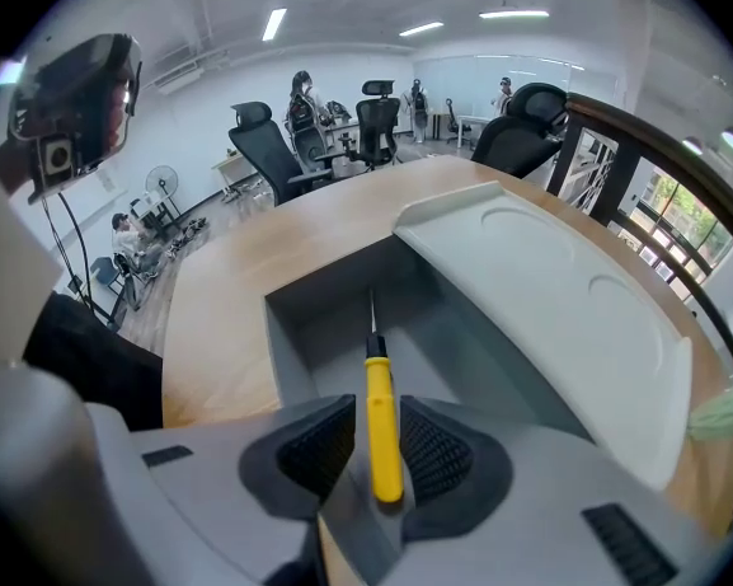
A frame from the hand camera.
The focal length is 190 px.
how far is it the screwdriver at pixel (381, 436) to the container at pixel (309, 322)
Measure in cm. 12.4
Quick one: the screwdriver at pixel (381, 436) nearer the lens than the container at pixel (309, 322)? yep
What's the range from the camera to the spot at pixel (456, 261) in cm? 12.0
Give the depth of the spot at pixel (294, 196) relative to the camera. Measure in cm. 115.3
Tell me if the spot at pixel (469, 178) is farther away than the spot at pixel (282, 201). nope
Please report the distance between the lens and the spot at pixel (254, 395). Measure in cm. 15.1
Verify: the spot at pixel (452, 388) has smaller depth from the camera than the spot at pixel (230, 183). yep
